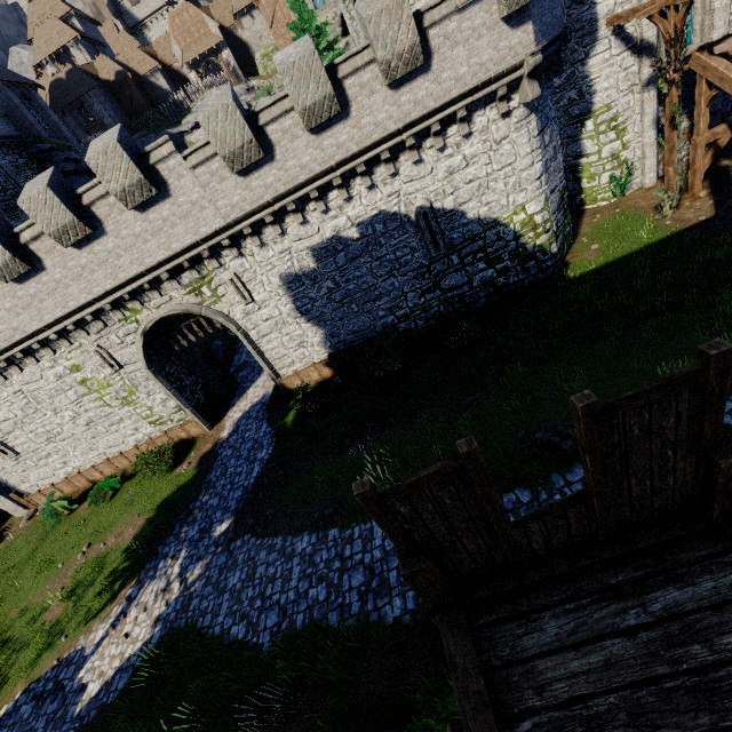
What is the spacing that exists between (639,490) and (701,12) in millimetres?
23326

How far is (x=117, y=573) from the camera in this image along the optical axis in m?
14.5

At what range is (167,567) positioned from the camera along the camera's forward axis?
539 inches

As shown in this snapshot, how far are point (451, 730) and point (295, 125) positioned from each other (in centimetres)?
1523

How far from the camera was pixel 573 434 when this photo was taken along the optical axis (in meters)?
8.24

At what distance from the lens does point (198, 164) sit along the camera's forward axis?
13.0m

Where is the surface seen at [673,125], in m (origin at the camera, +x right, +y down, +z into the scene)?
(12.33, -9.67, 14.70)

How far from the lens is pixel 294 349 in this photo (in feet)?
59.0

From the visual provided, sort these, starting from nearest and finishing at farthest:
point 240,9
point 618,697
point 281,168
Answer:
point 618,697 → point 281,168 → point 240,9

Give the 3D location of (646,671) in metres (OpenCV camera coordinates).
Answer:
(2.44, 2.66, 3.18)

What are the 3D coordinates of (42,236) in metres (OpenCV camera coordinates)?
(-12.08, -4.85, 13.69)

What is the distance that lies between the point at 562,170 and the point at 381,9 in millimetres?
10043

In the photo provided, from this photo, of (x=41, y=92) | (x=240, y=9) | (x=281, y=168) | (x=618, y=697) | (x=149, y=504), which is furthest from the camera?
(x=41, y=92)

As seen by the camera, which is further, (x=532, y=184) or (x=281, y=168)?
(x=532, y=184)

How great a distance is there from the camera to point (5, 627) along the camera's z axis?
15.2 m

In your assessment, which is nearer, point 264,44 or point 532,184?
point 532,184

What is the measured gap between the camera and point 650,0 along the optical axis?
44.3ft

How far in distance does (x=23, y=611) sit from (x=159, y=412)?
949cm

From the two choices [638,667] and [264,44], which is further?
[264,44]

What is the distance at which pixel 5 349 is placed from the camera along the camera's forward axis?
16000mm

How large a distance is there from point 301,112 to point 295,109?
0.65ft

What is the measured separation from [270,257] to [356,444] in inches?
336

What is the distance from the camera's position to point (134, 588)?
13648 mm
